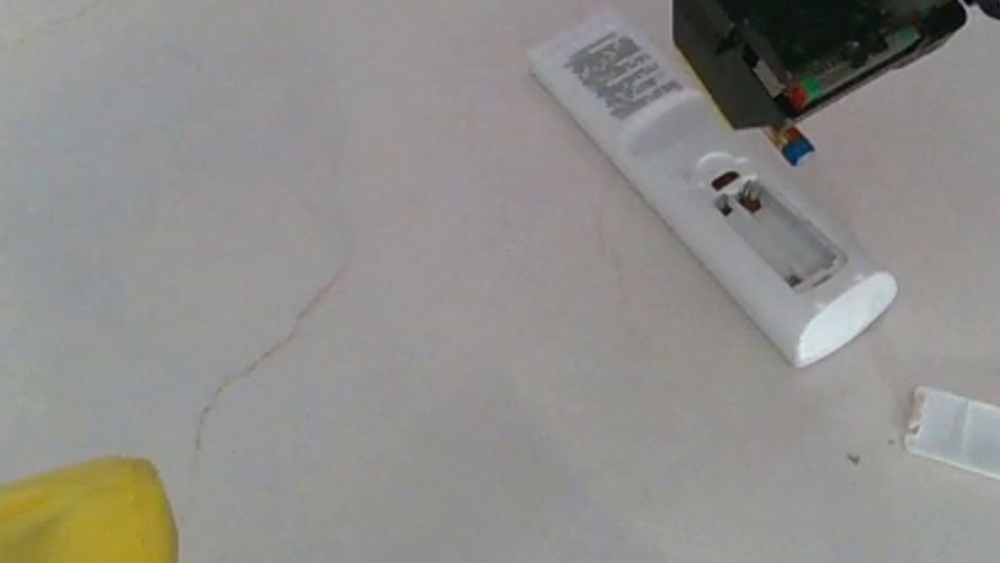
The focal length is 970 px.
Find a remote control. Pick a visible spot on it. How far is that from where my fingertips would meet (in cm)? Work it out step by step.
Where the fingertips would meet: pixel (650, 503), depth: about 9.4 cm
Remote control: pixel (707, 201), depth: about 36.8 cm
Forward = object depth - fingertip depth = 36.8 - 9.4 = 27.4 cm
Right of the fingertips: about 2.6 cm
Down from the fingertips: about -1.3 cm
Total distance = sqrt(forward^2 + right^2 + down^2) = sqrt(27.4^2 + 2.6^2 + (-1.3)^2) = 27.6 cm
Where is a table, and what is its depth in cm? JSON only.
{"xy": [218, 197], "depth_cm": 39.6}
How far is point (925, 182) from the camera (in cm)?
39.2
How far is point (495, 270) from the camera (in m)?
0.373
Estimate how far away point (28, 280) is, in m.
0.374
